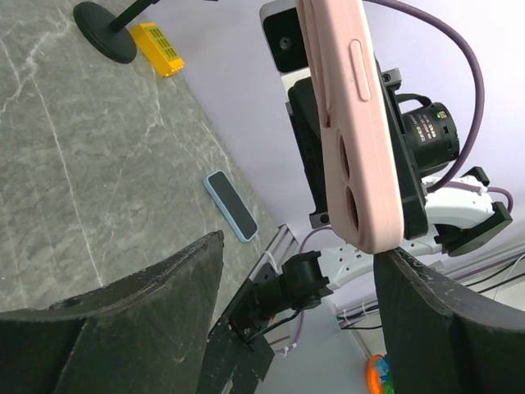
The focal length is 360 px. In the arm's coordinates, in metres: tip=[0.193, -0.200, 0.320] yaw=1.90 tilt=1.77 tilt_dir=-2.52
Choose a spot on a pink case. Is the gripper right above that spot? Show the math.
Pink case: pixel (358, 123)
Going straight down, the gripper lands at: (297, 240)
Offset right in the picture ≈ -0.037 m, after correcting for the viewing angle (in raw pixels, the point is right of the landing spot)
Offset up in the picture ≈ -0.020 m, after correcting for the viewing angle (in raw pixels, the point is above the landing spot)
Picture right, in the arm's axes = (cos(yaw), sin(yaw)) = (cos(1.90), sin(1.90)) = (-0.323, 0.946)
Picture up, in the arm's axes = (-sin(yaw), cos(yaw)) = (-0.946, -0.323)
Move = offset right × picture right + offset up × picture up = -0.037 × (-0.323, 0.946) + (-0.020) × (-0.946, -0.323) = (0.031, -0.029) m
Goal = tip + move = (0.193, -0.200) + (0.031, -0.029) = (0.224, -0.229) m
Length of the move = √(0.031² + (-0.029)²) = 0.042 m
Lined up (within 0.02 m)? 0.042 ≥ 0.02, so no
